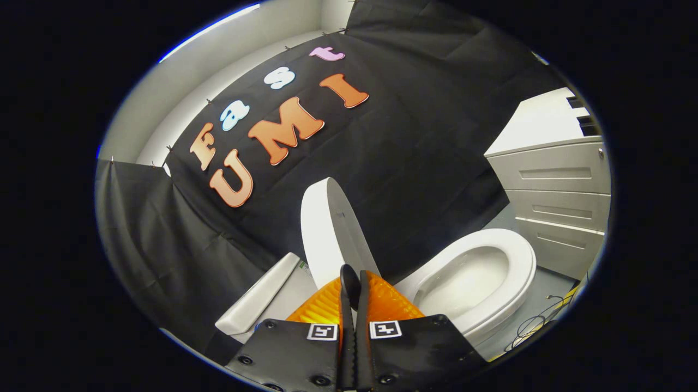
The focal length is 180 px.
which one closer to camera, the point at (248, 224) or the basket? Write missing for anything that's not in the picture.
missing
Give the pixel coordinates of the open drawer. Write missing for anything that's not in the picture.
missing
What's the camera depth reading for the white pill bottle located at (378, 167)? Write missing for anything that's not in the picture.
missing
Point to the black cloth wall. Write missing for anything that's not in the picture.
(414, 152)
